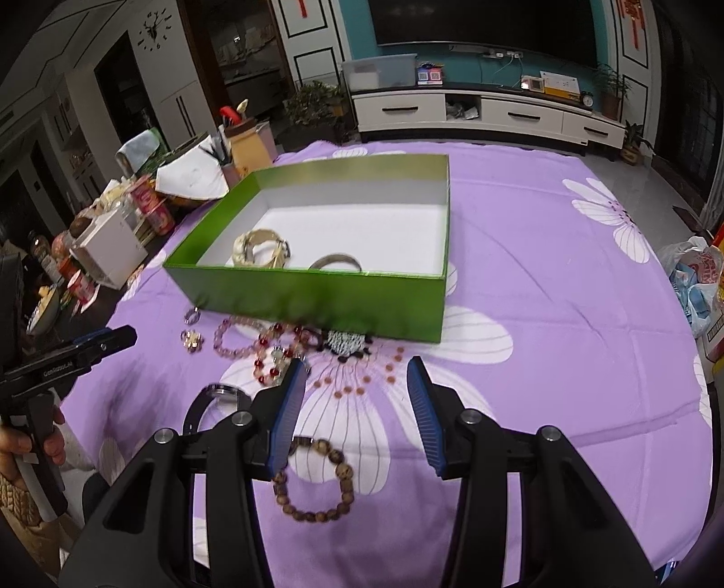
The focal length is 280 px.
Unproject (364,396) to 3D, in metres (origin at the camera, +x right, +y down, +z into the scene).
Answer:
(0.005, 0.076, 0.198)

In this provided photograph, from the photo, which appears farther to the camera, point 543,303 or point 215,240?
point 215,240

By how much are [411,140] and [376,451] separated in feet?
6.471

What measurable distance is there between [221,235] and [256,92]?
3549mm

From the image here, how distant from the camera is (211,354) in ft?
0.813

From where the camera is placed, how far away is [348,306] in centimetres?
20.5

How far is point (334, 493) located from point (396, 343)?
12.7 centimetres

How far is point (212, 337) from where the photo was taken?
0.262 m

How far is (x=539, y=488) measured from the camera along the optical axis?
0.047 m

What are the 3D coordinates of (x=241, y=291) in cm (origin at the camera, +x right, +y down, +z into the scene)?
(-10.3, -0.2, 23.1)

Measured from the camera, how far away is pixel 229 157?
1.538ft

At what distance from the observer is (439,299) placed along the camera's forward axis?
0.173 m

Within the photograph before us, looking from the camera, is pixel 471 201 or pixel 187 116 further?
pixel 187 116

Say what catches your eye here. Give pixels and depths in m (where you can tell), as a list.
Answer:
- brown bead bracelet [317,479]
- green box [317,296]: 0.205 m
- silver bangle [336,258]
- dark bangle [207,398]
- gold watch [262,248]: 0.347 m

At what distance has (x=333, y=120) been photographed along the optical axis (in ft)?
5.340

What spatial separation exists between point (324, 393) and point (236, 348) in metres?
0.103

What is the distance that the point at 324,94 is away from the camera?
1612 millimetres

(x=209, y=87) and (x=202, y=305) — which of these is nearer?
(x=202, y=305)
